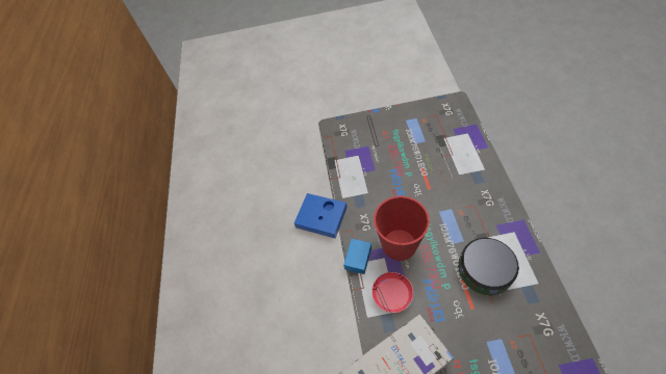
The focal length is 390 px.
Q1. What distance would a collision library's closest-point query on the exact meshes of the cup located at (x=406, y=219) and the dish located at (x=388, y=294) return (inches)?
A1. 1 in

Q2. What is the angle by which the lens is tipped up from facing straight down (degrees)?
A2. 33°

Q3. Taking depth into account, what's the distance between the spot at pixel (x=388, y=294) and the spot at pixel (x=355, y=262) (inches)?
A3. 3 in

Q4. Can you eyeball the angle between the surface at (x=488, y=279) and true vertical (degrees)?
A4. 89°

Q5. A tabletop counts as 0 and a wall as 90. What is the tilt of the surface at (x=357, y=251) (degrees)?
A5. 0°

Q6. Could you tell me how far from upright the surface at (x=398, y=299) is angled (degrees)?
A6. 90°

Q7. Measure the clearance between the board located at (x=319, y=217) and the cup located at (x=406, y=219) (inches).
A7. 3 in

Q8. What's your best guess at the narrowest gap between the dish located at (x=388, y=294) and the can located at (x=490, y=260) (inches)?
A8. 3 in

